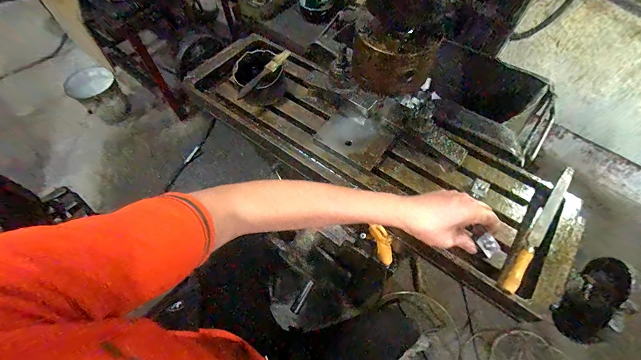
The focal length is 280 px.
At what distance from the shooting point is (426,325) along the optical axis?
39.72 inches

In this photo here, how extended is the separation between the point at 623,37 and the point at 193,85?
5.229 ft

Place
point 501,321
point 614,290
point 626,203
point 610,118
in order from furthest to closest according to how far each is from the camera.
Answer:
point 626,203 > point 610,118 > point 501,321 > point 614,290

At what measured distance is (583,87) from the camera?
1.282 metres

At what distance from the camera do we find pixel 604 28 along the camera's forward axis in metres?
1.123

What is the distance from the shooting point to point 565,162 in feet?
4.932

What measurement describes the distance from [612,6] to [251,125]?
146.6 cm

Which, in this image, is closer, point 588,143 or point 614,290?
point 614,290

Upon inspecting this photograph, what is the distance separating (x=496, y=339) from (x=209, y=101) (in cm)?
135.6

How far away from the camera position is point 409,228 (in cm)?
33.3

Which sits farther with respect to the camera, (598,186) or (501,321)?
(598,186)

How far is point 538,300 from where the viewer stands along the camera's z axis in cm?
41.8

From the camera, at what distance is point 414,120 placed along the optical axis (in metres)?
0.519

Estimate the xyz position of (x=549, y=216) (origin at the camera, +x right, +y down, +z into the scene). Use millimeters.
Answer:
(386, 62, 470)

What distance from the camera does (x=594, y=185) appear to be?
1528mm

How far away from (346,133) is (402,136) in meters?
0.106

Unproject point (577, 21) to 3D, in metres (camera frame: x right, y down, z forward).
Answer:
(1.075, -0.663, 1.166)

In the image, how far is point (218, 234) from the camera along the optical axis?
0.300 meters

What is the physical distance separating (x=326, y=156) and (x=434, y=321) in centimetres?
87.2

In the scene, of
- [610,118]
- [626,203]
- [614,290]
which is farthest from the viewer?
[626,203]

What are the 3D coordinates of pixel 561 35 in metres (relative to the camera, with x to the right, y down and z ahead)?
(1.061, -0.636, 1.229)

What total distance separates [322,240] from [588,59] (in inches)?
57.24

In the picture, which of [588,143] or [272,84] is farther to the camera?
[588,143]
